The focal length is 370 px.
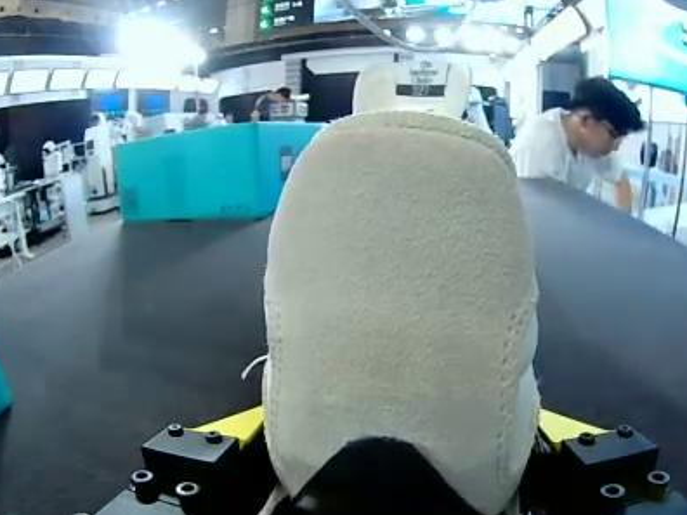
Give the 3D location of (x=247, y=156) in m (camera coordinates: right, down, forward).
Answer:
(-0.139, -0.141, 0.494)

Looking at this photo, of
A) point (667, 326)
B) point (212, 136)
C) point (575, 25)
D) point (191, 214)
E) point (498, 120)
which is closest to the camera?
point (667, 326)

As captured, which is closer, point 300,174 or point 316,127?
point 300,174

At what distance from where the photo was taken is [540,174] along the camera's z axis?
1001 mm

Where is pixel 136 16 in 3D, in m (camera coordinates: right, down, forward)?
(-3.865, -4.187, 4.666)

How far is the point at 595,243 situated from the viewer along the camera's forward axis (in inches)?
15.07

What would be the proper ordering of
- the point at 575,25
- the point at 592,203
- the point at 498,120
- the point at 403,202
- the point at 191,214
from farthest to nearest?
the point at 575,25, the point at 498,120, the point at 592,203, the point at 191,214, the point at 403,202

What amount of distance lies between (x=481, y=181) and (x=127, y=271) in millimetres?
384

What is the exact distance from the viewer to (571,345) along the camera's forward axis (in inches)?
7.48

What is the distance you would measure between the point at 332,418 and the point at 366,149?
54mm

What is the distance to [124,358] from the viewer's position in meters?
0.199

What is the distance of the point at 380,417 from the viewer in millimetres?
67

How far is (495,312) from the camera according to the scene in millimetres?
65

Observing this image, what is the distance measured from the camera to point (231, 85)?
5873 millimetres

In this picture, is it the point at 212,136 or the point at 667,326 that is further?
the point at 212,136

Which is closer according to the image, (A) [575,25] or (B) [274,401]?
(B) [274,401]

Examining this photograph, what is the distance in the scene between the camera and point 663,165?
8.066 ft

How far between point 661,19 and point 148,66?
22.071 ft

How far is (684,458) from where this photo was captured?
0.089 meters

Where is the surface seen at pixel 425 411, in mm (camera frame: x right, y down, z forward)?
(15, 30, 65)

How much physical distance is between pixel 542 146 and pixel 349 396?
1.179m
